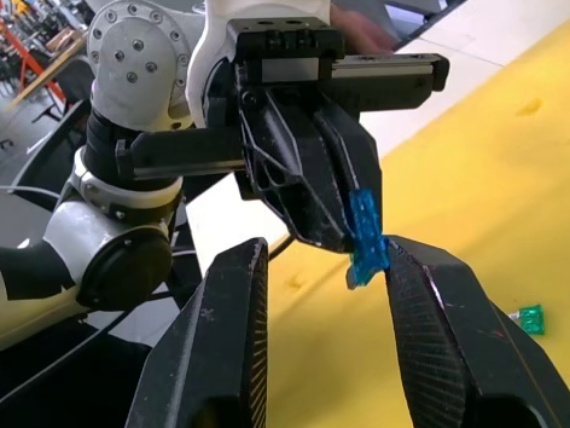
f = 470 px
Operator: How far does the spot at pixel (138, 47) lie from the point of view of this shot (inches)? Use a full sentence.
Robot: The z-distance from the camera to the spot at pixel (138, 47) is 9.3 inches.
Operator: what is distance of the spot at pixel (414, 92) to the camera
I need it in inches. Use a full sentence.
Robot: In this image, the depth of the spot at pixel (414, 92) is roughly 6.9 inches.
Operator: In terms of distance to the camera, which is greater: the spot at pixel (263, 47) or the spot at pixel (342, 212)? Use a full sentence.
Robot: Between the spot at pixel (263, 47) and the spot at pixel (342, 212), the greater distance from the camera belongs to the spot at pixel (263, 47).
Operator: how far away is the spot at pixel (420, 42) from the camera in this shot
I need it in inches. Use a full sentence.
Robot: The distance between the camera and the spot at pixel (420, 42) comes out to 25.8 inches.
